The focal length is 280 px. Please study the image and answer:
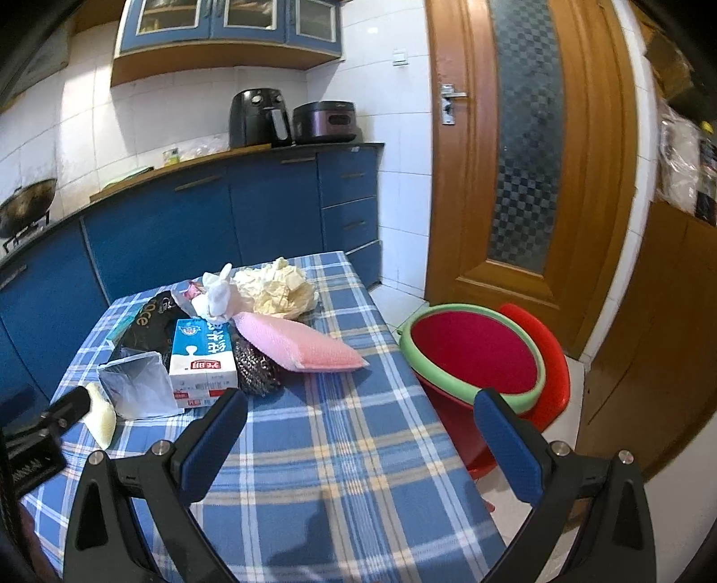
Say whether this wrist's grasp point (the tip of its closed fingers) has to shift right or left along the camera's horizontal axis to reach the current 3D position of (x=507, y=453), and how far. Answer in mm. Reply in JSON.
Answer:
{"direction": "right", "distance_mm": 49}

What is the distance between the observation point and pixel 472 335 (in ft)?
1.644

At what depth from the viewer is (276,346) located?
225mm

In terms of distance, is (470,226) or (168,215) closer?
(168,215)

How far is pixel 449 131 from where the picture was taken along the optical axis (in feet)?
2.796

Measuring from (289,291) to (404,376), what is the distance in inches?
6.59

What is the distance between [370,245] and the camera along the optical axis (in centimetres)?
137.6

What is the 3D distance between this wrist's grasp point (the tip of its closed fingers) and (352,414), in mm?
127

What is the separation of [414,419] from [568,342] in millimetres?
1142

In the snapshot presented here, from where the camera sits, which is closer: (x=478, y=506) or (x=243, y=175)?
(x=478, y=506)

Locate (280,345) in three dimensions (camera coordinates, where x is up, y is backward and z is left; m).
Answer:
(-0.028, -0.224, 0.066)

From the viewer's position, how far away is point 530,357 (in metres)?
0.403

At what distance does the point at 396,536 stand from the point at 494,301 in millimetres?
1126

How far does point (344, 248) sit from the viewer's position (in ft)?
4.081

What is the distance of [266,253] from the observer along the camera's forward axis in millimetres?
929

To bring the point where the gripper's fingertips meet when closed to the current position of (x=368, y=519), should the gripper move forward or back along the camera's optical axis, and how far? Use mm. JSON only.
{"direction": "forward", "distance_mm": 30}

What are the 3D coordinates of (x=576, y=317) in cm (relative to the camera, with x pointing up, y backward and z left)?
(-2.6, -89.3, -92.0)

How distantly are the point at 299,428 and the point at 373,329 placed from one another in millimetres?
160

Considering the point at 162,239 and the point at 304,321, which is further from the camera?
the point at 162,239

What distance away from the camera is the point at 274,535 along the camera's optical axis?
0.475 feet

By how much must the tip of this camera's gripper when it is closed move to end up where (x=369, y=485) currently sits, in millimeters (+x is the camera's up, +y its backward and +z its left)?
(-99, -55, -8)

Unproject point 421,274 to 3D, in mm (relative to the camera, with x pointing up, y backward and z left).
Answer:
(188, -1387, -320)

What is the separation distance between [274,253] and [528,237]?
975 mm

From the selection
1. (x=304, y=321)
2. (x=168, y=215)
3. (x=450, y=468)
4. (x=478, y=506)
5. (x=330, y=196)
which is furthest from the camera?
(x=330, y=196)

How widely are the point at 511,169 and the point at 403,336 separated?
2.821 feet

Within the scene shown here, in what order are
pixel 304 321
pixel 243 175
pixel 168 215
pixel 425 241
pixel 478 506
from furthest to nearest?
pixel 425 241
pixel 243 175
pixel 168 215
pixel 304 321
pixel 478 506

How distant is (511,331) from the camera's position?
1.482 ft
